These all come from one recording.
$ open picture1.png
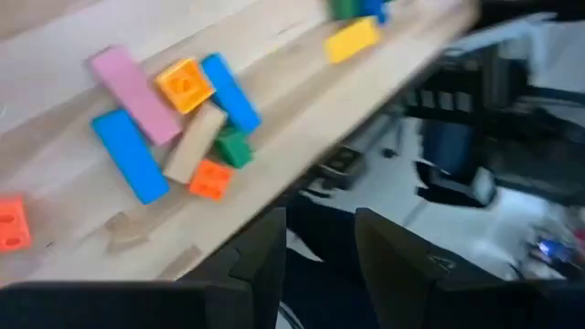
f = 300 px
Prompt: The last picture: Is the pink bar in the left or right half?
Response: Left.

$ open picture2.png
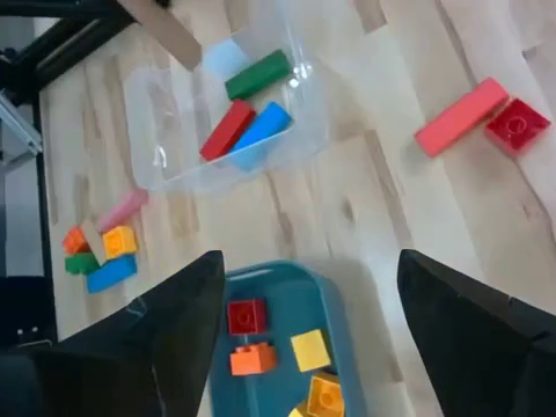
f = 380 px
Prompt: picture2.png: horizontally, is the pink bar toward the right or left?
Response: Right.

